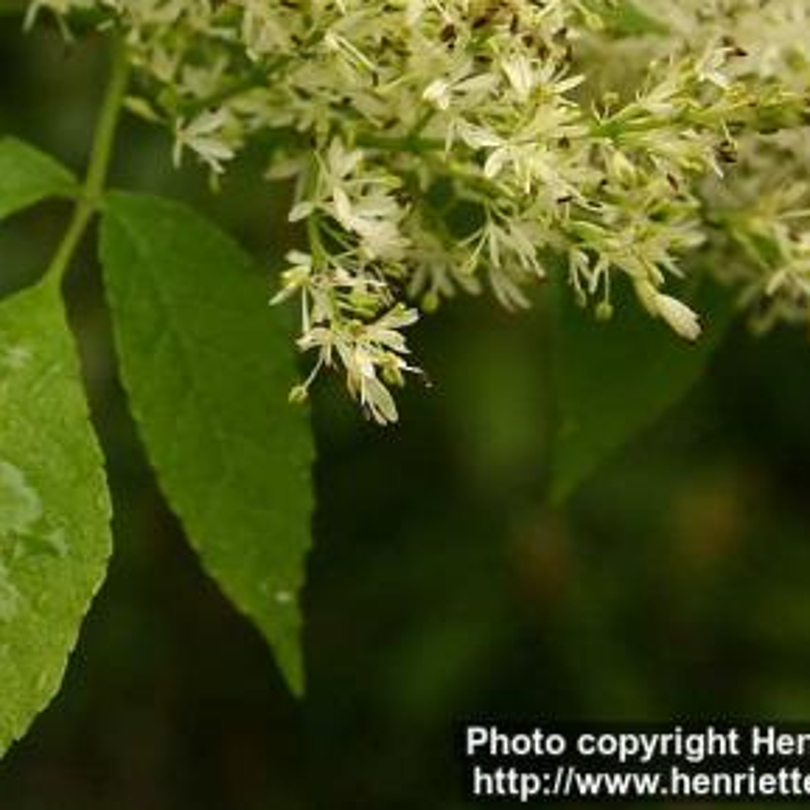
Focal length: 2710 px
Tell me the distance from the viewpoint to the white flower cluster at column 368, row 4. About 33 cm.
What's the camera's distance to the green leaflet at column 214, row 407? Roughly 35 cm from the viewpoint.
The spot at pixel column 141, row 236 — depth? The camera is 37 cm from the spot at pixel column 141, row 236.
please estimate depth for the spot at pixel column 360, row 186 Roughly 34 cm.
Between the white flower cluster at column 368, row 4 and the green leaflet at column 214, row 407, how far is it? That's roughly 6 cm.
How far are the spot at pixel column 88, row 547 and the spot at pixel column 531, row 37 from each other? Around 8 cm.
